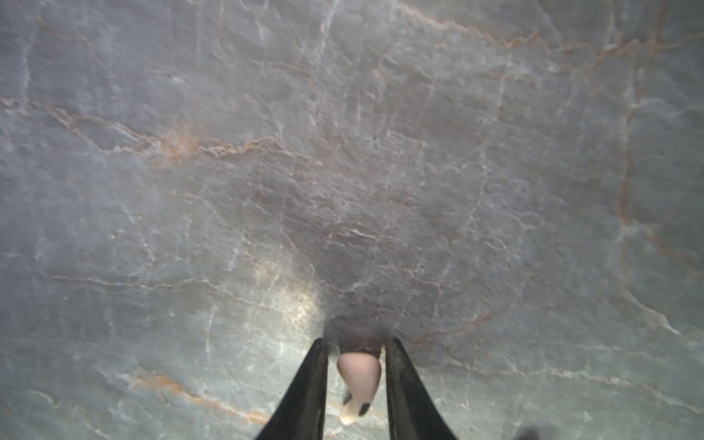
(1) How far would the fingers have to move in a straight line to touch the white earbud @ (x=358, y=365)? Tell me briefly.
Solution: The distance from the fingertips to the white earbud @ (x=358, y=365) is 0.2 inches.
